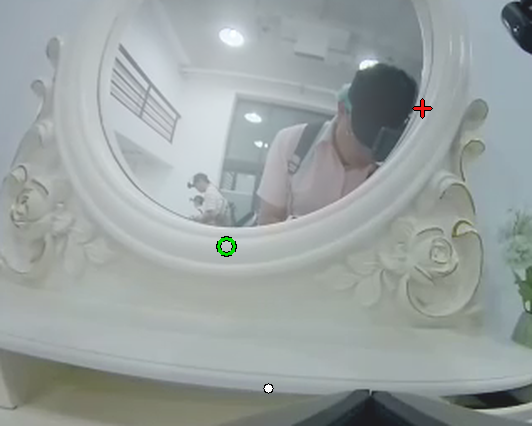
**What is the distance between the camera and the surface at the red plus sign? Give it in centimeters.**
27.2

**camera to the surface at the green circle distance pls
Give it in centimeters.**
26.5

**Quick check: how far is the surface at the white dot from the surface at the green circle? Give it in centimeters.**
14.6

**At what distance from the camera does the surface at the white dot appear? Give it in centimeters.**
14.9

